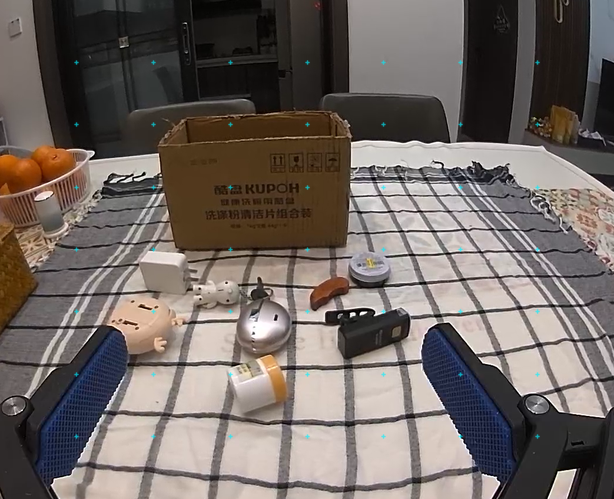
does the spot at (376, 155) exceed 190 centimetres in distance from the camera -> No.
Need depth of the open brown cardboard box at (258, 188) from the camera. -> 42.7 centimetres.
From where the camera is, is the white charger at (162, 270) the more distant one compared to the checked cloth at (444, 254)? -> No.
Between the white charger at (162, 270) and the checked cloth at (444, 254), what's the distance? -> About 36.0 centimetres, straight-line.
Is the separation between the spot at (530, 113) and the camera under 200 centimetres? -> No.
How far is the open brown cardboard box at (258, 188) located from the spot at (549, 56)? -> They're about 302.4 centimetres apart.
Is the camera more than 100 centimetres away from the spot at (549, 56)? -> Yes.
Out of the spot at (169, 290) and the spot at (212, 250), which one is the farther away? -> The spot at (212, 250), by depth.
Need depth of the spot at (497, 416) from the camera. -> Roughly 6.8 centimetres from the viewpoint.
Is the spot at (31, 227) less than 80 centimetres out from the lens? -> Yes.
